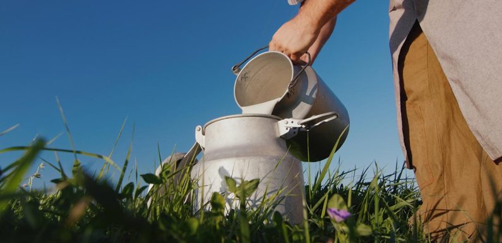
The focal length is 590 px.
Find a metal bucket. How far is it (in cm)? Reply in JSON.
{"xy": [292, 100], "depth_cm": 133.6}
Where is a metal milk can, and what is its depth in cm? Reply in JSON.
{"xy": [252, 161], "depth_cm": 114.7}
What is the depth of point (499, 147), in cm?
110.9
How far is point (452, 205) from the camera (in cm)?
124.0
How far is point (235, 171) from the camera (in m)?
1.151
